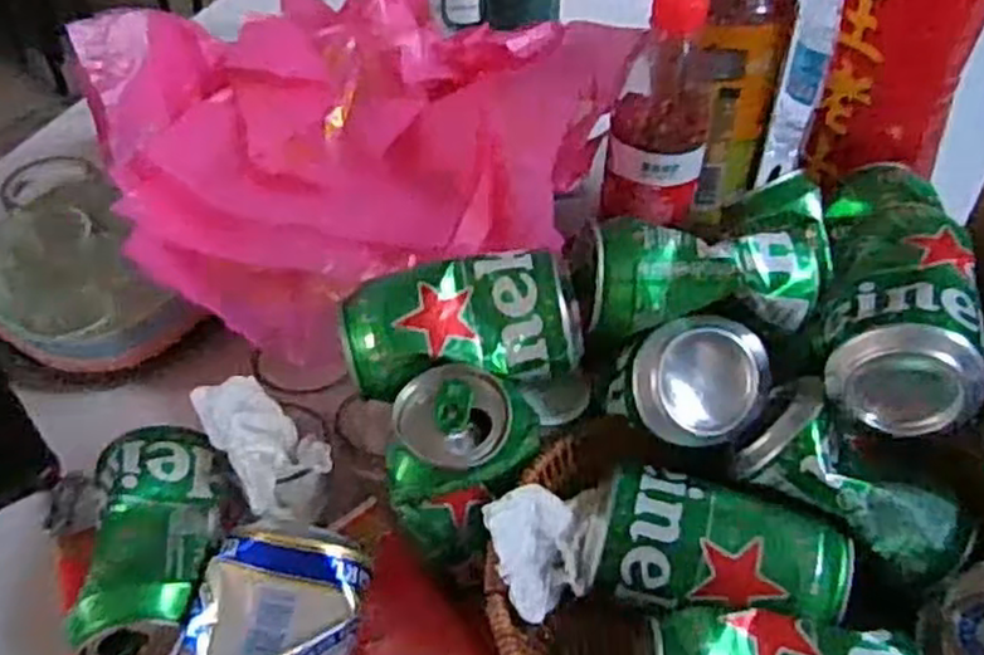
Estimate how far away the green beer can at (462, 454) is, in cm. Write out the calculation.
Endpoints: (455, 363), (455, 569)
Physical span ≈ 9.4 cm
Apparent span = 569 - 363 = 206 px
Focal length ≈ 910 px
Depth = focal length × physical span / apparent span = 910 × 9.4 / 206 = 41.5 cm
